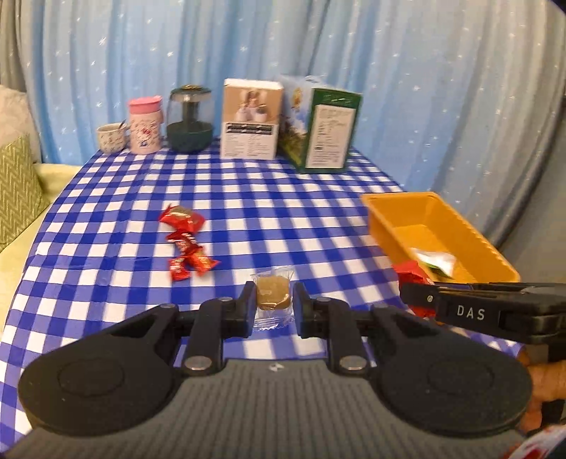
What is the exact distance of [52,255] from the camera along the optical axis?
296 mm

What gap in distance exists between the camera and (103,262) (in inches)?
12.30

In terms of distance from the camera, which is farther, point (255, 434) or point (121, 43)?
point (121, 43)

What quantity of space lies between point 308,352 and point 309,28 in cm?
85.6

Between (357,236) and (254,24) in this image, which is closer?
(357,236)

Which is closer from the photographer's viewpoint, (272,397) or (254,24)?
(272,397)

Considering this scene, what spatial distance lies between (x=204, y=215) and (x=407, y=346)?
1.317 feet

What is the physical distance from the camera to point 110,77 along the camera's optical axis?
2.412ft

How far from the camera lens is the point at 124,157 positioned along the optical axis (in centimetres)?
57.3

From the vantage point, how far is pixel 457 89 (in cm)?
74.1

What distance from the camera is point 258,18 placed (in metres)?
0.670

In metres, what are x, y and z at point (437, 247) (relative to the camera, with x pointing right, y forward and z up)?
(0.314, 0.444, -0.047)

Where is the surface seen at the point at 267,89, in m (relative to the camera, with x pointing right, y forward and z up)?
(-0.019, 0.538, 0.299)

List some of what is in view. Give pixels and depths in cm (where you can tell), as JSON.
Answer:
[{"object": "pink cup", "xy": [145, 125], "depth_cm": 56.2}, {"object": "checked worktop", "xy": [248, 197], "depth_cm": 48.8}, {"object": "dark jar", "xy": [189, 119], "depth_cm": 59.8}, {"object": "clear-wrapped brown biscuit", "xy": [272, 295]}]

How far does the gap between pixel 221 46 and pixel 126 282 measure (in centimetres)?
77.7

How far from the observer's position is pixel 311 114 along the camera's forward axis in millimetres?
513

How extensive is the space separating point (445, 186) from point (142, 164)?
113.5 centimetres

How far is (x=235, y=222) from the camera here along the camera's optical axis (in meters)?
0.426
